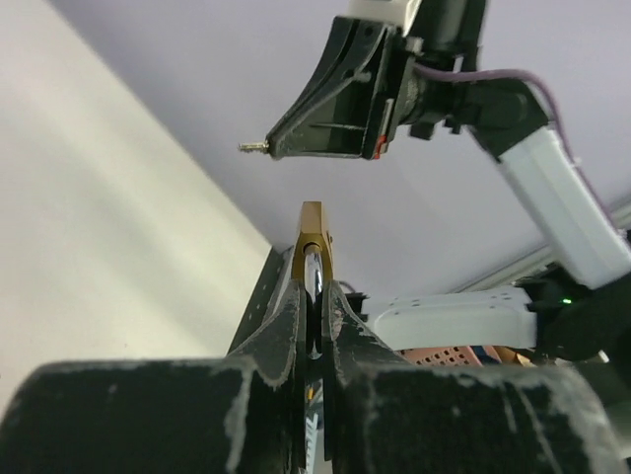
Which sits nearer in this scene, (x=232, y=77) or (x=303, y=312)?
(x=303, y=312)

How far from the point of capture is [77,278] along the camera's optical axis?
363 mm

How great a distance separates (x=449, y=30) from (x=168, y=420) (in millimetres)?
373

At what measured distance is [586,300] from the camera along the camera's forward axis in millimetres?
391

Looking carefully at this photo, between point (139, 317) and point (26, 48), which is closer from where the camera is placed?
point (139, 317)

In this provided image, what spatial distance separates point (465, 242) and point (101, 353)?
2.142 ft

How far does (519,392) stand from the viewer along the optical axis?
3.3cm

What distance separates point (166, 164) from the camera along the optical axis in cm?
58.4

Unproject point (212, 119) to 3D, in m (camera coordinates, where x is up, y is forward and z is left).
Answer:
(0.211, 0.698, 0.199)

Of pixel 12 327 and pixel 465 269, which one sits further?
pixel 465 269

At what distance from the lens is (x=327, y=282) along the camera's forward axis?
5.30 inches

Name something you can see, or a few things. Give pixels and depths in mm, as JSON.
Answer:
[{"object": "padlock", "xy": [314, 238], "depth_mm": 146}]

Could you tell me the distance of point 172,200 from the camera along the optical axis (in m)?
0.55

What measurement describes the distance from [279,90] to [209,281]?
354mm

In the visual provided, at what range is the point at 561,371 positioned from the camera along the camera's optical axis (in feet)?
0.11

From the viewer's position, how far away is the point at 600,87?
2.030 ft

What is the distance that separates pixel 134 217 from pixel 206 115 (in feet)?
0.99

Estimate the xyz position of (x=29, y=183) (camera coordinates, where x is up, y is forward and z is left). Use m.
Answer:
(0.052, 0.375, 0.289)
